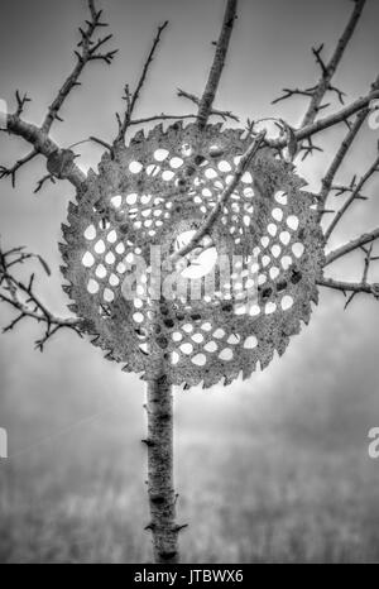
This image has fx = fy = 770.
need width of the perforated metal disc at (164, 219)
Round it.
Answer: 1 foot
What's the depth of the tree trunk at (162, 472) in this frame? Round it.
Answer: 4 feet
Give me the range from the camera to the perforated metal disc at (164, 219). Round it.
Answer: 4 feet
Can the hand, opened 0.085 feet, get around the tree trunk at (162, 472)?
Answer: No
